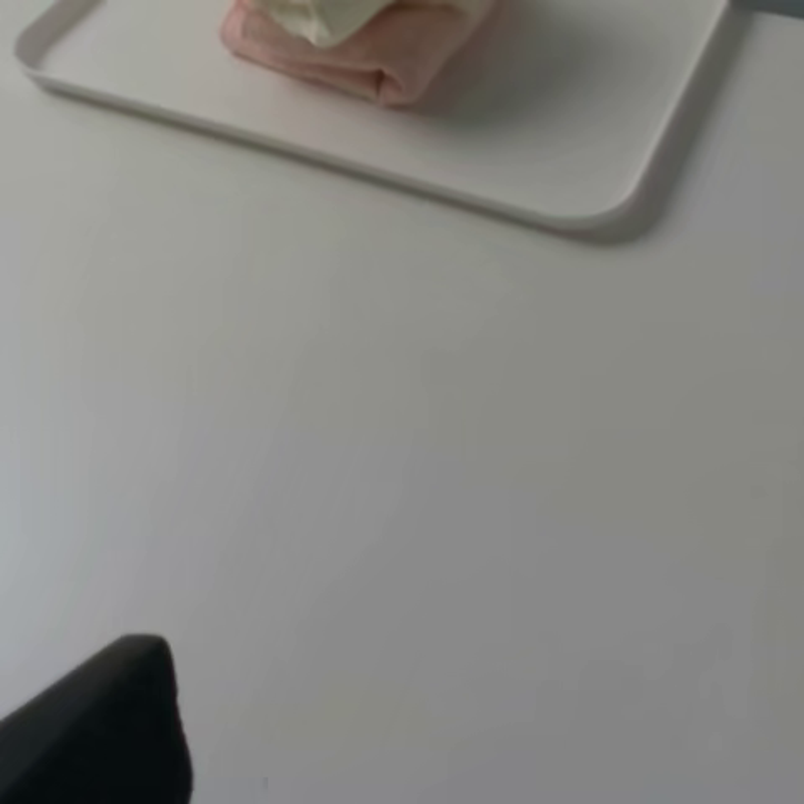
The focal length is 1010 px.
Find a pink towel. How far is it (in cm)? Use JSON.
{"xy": [389, 62], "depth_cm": 54.6}
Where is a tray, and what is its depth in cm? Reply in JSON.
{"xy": [541, 129], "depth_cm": 55.6}
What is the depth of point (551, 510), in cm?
41.8
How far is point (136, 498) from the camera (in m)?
0.426
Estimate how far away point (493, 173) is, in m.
0.537
